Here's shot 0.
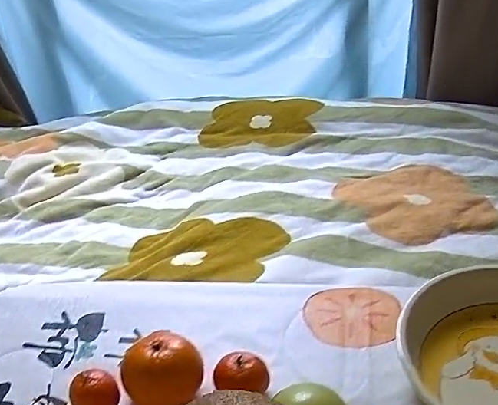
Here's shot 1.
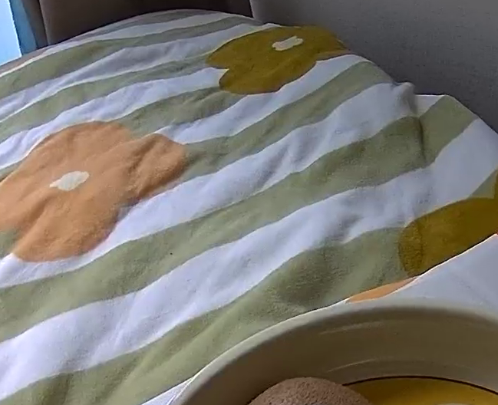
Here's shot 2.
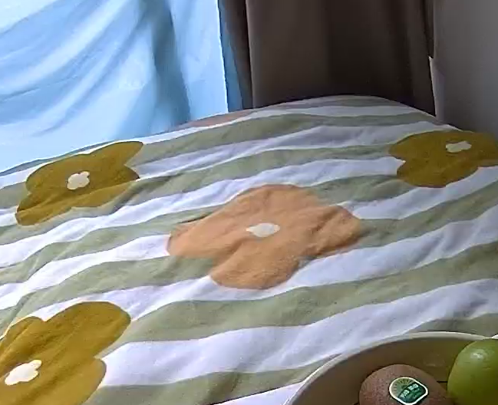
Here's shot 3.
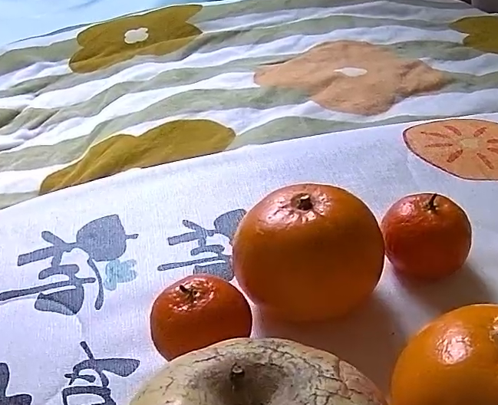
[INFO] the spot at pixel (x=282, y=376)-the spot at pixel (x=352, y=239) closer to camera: The spot at pixel (x=282, y=376).
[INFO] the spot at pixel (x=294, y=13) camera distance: 112.4 cm.
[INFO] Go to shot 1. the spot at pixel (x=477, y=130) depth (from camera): 63.5 cm.
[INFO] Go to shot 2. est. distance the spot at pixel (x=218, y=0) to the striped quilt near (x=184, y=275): 89.6 cm.
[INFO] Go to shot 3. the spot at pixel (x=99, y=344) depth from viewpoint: 22.3 cm.
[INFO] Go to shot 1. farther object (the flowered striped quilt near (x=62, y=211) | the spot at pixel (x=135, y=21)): The spot at pixel (x=135, y=21).
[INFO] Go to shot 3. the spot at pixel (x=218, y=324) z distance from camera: 19.8 cm.
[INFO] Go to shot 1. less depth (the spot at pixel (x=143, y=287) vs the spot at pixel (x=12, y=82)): The spot at pixel (x=143, y=287).
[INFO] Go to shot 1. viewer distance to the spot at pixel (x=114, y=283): 55.5 cm.
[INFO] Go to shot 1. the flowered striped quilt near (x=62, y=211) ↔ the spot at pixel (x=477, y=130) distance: 49.2 cm.
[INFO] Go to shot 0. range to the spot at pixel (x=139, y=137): 133.6 cm.
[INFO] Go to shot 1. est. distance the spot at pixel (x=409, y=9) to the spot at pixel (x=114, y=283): 71.4 cm.
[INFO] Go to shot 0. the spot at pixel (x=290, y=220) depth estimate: 94.0 cm.
